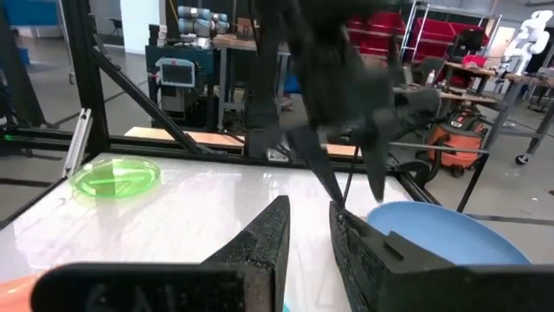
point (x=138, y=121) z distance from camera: 2.741 m
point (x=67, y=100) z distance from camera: 3.203 m
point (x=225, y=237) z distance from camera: 0.441 m
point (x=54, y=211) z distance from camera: 0.447 m
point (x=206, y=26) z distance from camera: 2.458 m
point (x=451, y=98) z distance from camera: 2.896 m
